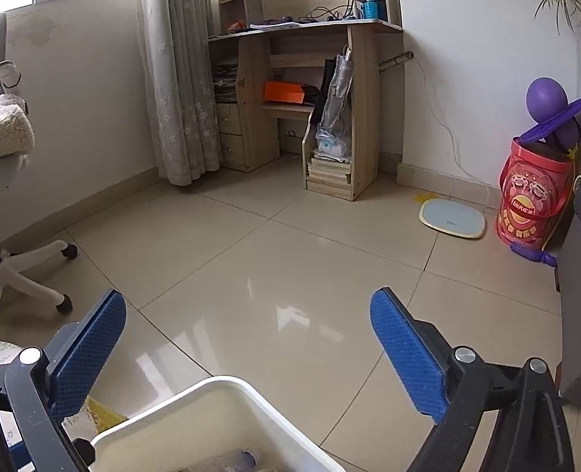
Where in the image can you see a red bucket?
(535, 202)

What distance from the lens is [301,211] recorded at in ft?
3.907

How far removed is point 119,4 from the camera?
0.954 m

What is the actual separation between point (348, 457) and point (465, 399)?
0.553 meters

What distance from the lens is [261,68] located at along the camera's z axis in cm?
137.5

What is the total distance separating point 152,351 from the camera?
2.124 ft

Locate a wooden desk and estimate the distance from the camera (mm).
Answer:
(299, 99), 1354 mm

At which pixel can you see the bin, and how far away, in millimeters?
(262, 436), 354 millimeters

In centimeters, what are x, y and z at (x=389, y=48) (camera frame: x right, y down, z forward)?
(45.8, -78.6, 107.7)

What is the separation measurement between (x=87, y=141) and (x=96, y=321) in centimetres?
142.6

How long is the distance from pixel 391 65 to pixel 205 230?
3.422 feet

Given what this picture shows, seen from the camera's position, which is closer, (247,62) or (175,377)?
(175,377)

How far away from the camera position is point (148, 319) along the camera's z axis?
2.411 feet

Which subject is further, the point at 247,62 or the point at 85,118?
the point at 247,62

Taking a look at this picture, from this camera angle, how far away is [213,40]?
121.4 centimetres

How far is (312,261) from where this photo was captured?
94.1 centimetres

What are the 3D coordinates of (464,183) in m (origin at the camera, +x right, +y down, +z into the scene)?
(0.770, -0.208, 1.159)

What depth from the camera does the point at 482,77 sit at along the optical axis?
89.6 centimetres

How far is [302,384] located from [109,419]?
391mm

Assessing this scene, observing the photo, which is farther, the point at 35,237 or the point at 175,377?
the point at 35,237
